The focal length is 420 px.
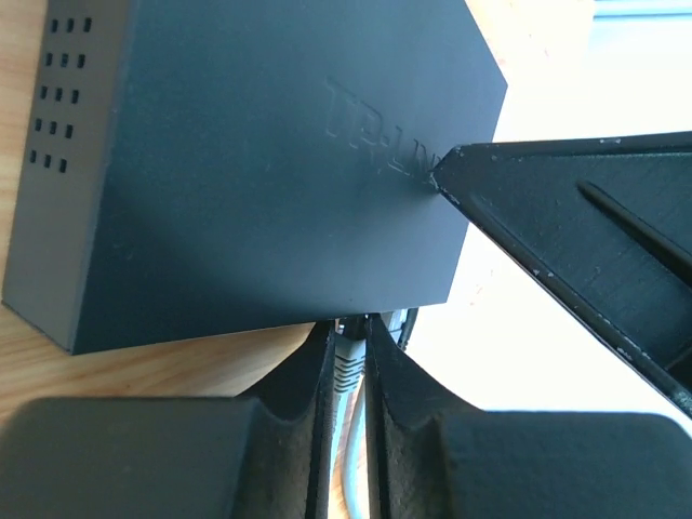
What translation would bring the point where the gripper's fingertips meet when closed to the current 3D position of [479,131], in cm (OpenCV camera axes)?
(4.9, -7.1, 1.2)

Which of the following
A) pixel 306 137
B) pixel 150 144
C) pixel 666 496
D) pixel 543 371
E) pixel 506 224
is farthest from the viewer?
pixel 543 371

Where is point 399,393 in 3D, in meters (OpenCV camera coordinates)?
(0.008, 0.024, 0.077)

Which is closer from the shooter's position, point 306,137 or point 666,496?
point 666,496

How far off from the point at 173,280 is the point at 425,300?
11.7 cm

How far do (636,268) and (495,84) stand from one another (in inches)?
3.79

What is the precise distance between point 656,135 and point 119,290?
0.112 m

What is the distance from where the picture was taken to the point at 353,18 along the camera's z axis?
0.277 ft

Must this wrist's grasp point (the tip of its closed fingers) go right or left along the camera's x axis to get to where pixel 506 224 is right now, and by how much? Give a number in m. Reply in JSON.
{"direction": "right", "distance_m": 0.039}

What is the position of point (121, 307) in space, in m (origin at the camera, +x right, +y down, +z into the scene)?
(-0.034, 0.007, 0.061)

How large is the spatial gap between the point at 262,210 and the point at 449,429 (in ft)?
0.187

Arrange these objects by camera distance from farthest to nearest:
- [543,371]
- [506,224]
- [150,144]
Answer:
[543,371] > [506,224] > [150,144]

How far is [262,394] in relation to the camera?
0.077 metres

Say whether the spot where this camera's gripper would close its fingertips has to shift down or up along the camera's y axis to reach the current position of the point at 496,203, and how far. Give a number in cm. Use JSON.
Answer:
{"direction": "up", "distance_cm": 3.5}

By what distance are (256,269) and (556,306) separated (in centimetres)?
49.7

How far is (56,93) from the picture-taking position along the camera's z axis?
0.200ft

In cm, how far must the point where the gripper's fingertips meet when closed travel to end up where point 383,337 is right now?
3.6

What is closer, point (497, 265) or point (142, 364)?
point (142, 364)

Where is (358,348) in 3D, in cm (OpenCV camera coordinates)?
(0.2, 2.8, 13.8)

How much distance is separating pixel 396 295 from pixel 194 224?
0.088 m

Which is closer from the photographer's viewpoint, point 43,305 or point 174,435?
point 174,435

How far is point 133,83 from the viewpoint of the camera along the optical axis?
0.176ft

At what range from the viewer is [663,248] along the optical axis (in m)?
0.093

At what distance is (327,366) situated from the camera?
0.094 metres

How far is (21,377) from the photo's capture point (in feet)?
0.249

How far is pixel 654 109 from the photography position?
439 mm

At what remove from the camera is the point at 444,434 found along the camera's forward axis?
3.2 centimetres
